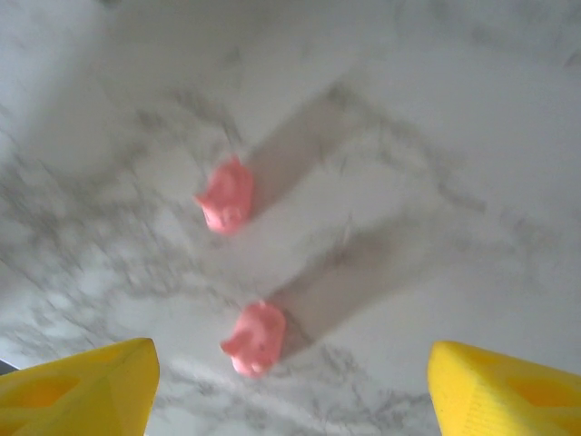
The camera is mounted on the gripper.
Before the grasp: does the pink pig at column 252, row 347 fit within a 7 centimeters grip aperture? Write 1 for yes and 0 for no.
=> 1
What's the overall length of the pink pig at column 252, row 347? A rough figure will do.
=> 4 centimeters
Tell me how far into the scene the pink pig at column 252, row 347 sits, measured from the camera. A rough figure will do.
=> 21 centimeters
